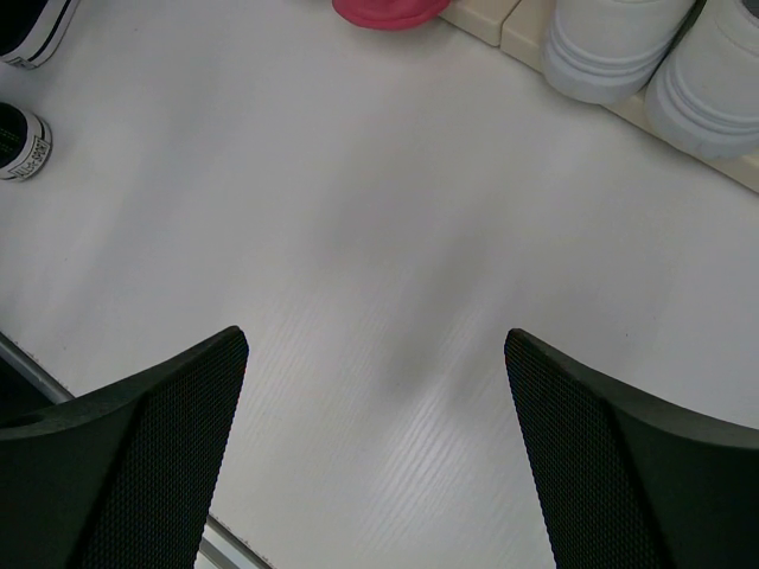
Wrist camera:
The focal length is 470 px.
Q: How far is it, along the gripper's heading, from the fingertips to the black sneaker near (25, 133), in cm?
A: 26.7
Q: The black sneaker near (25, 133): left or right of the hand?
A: left
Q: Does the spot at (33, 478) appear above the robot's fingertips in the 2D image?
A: no
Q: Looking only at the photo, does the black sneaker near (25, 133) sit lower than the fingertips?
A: no
